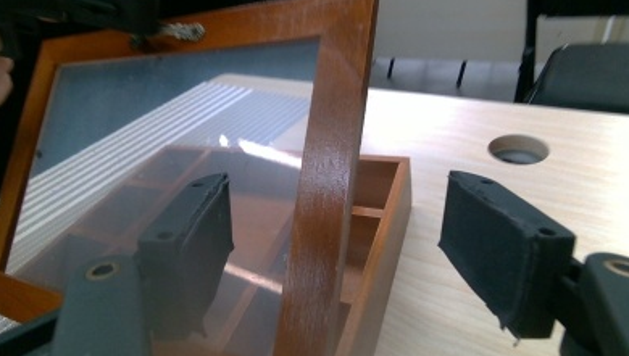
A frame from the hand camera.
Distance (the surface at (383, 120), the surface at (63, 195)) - 32.8 cm.
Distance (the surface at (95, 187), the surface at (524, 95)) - 95.7 cm.
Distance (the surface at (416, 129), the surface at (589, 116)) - 16.4 cm.
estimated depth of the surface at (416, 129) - 39.4 cm.
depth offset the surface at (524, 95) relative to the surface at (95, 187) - 66.7 cm.
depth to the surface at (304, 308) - 12.8 cm.
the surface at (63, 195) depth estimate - 21.5 cm.
